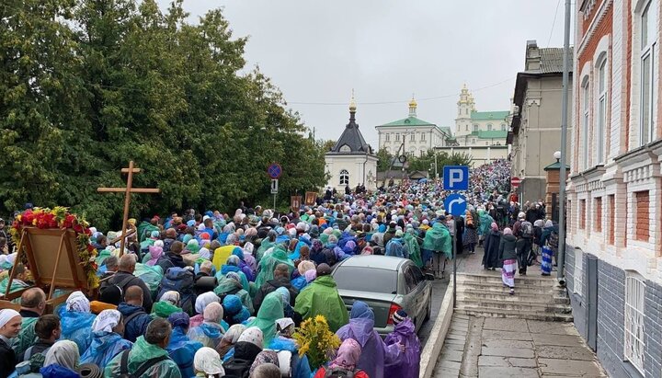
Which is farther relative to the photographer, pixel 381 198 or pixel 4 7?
pixel 381 198

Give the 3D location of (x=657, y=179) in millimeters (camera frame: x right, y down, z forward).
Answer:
(3641, -102, 6520)

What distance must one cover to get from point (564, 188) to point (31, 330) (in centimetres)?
1282

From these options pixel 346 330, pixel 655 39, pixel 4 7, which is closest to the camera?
pixel 346 330

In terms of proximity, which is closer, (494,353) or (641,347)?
(641,347)

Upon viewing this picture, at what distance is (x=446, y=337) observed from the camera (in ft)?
36.5

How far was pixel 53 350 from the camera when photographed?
15.5 ft

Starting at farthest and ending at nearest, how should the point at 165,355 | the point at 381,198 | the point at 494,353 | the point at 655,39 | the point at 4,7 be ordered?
the point at 381,198, the point at 4,7, the point at 494,353, the point at 655,39, the point at 165,355

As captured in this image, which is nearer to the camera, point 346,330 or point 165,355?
point 165,355

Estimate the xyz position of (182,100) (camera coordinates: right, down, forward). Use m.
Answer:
(-5.38, -3.20, 21.19)

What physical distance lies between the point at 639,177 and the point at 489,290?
7.56 metres

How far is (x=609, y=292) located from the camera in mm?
9250

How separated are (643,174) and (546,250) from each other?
8924mm

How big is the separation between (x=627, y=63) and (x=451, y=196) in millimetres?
4974

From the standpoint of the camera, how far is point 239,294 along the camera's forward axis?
7754mm

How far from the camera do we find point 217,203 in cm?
2447

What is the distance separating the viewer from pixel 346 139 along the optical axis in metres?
79.9

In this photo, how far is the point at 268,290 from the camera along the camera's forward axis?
8500 millimetres

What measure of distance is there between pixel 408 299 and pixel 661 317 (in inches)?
158

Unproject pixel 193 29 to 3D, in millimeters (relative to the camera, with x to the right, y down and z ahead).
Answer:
(-5949, -6884, 25328)

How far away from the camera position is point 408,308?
947cm

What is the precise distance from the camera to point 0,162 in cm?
1413

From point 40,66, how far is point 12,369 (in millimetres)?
12247
